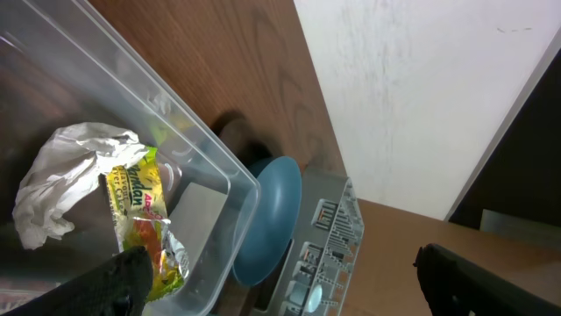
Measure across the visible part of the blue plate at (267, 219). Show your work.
Physical size ≈ 19.7 cm
Opposite edges: (259, 282), (279, 158)
Apparent size = √((279 − 259)² + (282 − 158)²) = 126 px
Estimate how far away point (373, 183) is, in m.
1.024
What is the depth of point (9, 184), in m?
0.187
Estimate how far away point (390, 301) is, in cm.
103.0
